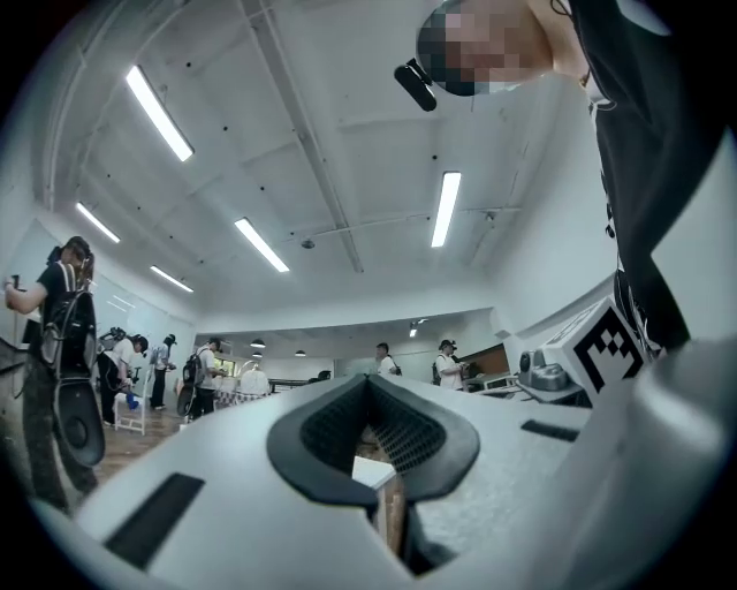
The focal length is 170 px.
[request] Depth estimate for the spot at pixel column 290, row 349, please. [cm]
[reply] about 542cm
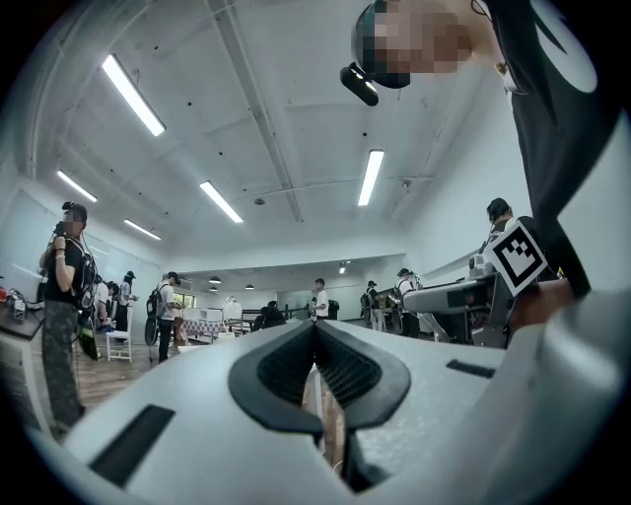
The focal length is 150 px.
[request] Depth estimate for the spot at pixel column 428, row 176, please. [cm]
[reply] about 246cm
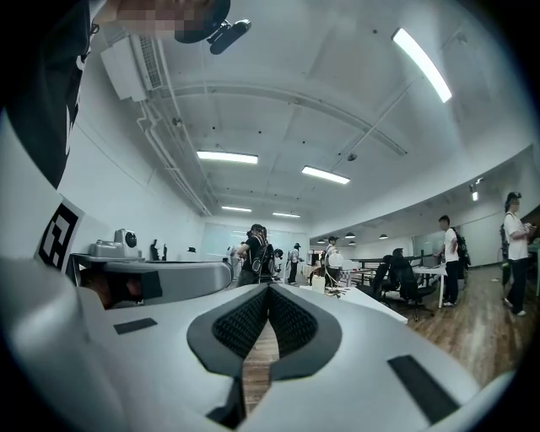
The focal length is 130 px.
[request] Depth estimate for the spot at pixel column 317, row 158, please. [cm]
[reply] about 314cm
